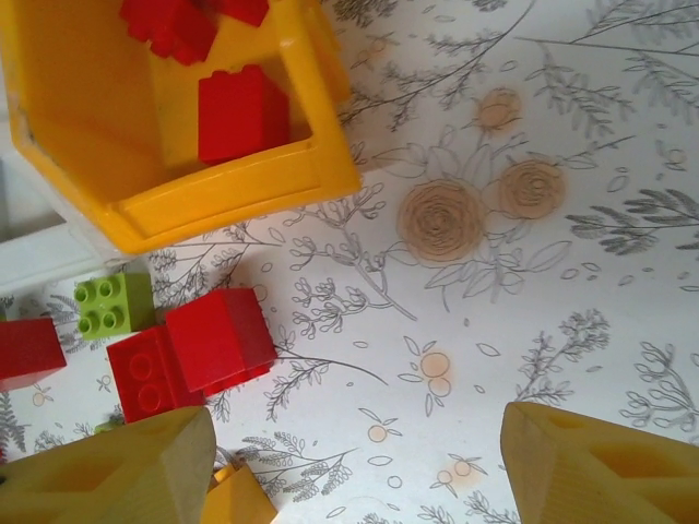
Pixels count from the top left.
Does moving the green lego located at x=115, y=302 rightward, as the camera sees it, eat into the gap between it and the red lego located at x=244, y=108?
Yes.
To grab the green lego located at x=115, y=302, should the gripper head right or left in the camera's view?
Left.
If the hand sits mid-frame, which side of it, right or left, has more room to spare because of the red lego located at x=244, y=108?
Right.
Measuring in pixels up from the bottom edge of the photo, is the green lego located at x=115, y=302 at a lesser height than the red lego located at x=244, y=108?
Yes.
